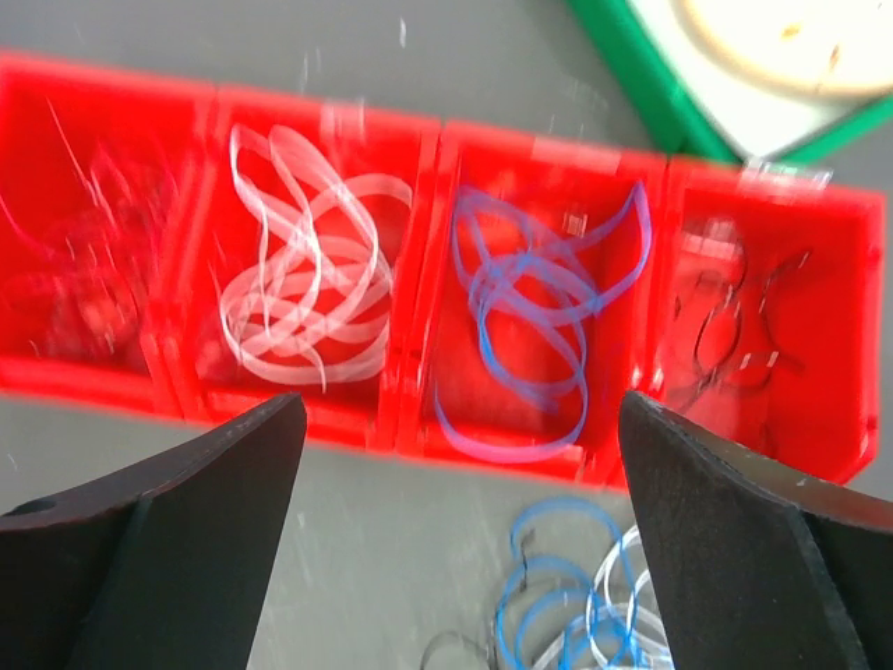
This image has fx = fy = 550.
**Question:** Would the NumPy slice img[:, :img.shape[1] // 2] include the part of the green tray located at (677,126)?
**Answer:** no

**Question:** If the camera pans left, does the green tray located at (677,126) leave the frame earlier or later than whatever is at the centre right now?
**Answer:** earlier

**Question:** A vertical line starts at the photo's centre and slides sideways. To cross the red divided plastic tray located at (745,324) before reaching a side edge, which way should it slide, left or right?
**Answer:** right

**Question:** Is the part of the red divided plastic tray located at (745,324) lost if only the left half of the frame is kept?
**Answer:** yes

